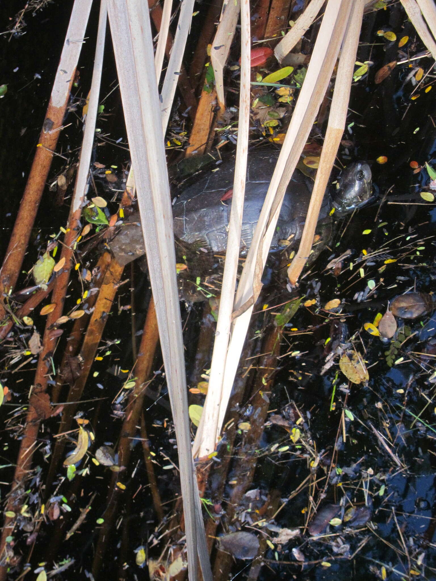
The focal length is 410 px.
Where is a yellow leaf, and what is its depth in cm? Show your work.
Pixel: (78, 448)
Edges: (69, 465), (87, 430)
Apparent size = sqrt((87 - 69)**2 + (465 - 430)**2) = 39 px
Actual size ~ 5.3 cm
Distance = focal length * actual size / apparent size = 410 * 5.3 / 39 = 55.7 cm
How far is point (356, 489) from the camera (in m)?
0.52
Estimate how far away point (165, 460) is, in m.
0.55
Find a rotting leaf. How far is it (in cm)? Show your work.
Pixel: (240, 544)
Edges: (218, 541), (258, 547)
Apparent size = sqrt((258 - 218)**2 + (547 - 541)**2) = 40 px
Actual size ~ 5.0 cm
Distance = focal length * actual size / apparent size = 410 * 5.0 / 40 = 51.2 cm
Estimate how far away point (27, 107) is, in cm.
61.9
